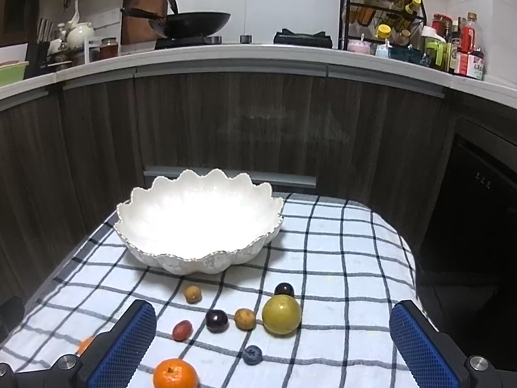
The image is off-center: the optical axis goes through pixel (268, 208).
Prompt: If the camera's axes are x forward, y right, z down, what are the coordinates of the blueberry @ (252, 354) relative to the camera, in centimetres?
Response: (28.7, -2.2, 15.1)

